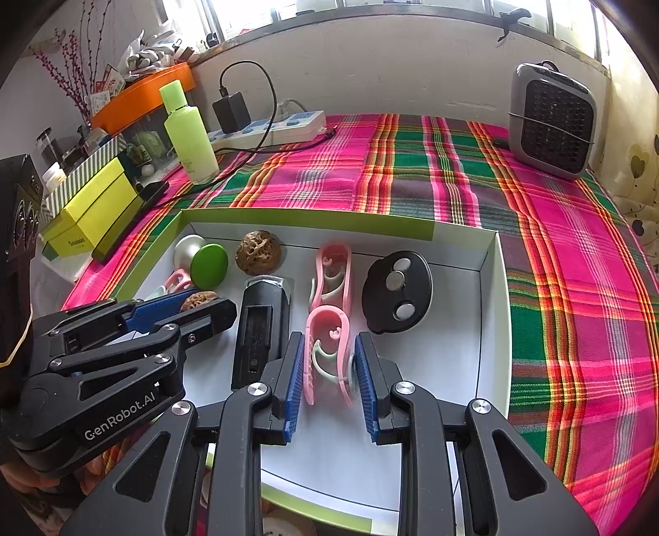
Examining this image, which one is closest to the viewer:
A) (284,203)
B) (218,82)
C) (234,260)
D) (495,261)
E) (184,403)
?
(184,403)

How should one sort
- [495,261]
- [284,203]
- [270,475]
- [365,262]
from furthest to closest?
[284,203] > [365,262] > [495,261] > [270,475]

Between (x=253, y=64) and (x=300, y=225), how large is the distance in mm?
501

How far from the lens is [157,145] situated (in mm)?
406

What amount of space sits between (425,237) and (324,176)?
0.14 metres

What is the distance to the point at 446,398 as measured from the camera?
104 mm

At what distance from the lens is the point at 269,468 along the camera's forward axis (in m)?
0.10

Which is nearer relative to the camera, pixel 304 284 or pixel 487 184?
pixel 304 284

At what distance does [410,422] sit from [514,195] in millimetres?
232

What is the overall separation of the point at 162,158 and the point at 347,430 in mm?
606

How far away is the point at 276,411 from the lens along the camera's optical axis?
0.231 feet

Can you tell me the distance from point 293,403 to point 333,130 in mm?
361

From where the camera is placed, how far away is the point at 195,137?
0.26 meters

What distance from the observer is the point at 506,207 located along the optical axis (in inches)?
6.90

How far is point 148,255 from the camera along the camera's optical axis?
169mm

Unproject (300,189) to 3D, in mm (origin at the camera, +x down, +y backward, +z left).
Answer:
(-85, -237, 26)

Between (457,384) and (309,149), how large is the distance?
1.008ft

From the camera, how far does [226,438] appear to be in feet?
0.17

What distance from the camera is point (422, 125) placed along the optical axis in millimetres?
310

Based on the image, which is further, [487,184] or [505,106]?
[505,106]

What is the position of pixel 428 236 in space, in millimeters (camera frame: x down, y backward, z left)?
(-24, -137, -58)

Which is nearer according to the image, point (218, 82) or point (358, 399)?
point (358, 399)

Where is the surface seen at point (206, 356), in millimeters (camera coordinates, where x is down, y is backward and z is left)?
(50, -142, 77)
